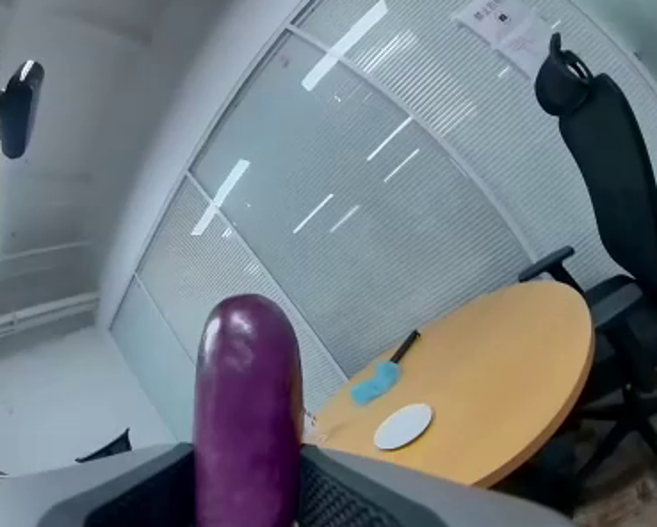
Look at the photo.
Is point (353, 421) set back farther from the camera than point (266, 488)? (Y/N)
Y.
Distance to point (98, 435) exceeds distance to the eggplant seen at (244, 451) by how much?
4.9 ft.
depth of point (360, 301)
4.6 ft.
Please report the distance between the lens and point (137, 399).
6.9 ft.
